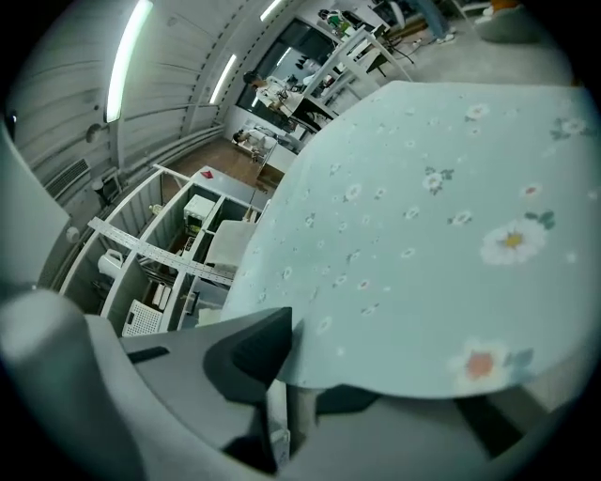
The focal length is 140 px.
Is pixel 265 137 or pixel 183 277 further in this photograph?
pixel 265 137

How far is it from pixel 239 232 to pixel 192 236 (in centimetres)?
96.3

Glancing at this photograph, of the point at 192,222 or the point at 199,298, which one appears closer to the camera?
the point at 199,298

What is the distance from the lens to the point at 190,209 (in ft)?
3.913

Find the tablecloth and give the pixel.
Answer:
[440,216]

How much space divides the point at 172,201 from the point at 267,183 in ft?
8.265

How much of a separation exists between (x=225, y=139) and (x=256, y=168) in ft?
5.810

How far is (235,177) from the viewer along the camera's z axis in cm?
296.7

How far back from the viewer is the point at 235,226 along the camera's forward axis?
1205 millimetres

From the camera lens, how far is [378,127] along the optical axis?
148mm

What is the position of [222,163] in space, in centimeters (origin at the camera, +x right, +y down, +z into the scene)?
(-190.3, -181.7, 296.8)

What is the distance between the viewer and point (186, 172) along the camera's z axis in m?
2.178

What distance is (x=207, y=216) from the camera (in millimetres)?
1292

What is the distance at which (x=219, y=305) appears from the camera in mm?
902

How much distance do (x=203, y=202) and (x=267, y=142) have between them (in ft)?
6.412

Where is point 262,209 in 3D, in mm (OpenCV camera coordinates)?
(-513, -399, 1874)

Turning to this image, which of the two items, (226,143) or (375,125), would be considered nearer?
(375,125)

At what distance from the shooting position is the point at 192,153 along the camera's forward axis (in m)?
2.578
